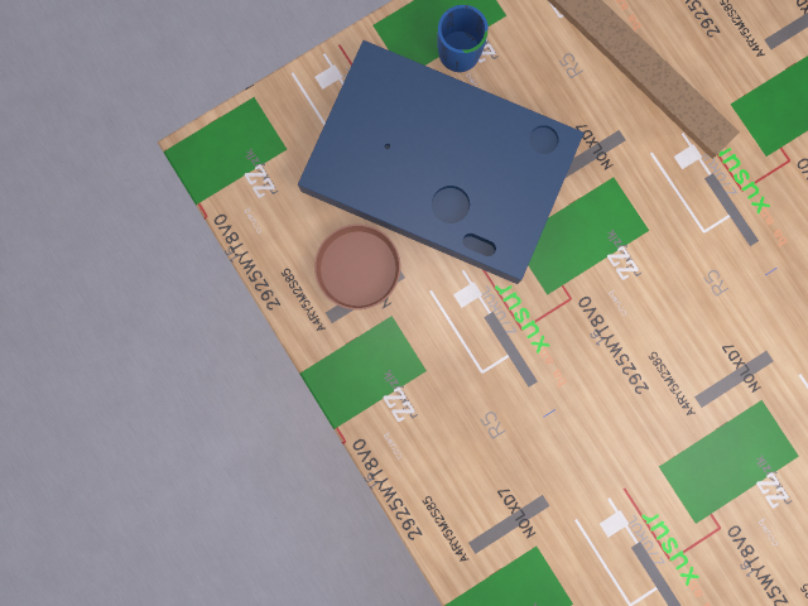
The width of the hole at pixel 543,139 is 2.6 cm.
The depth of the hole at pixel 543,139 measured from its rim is 0.6 cm.
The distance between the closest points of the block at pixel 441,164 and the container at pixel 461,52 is 1.3 cm.
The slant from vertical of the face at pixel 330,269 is 90°.
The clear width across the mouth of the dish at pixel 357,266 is 7.5 cm.
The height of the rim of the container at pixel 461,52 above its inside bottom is 4.8 cm.
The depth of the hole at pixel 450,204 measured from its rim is 1.0 cm.
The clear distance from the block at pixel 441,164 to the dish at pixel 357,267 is 0.6 cm.
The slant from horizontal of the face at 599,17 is 0°.
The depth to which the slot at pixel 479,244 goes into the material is 1.7 cm.
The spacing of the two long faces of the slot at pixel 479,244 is 1.4 cm.
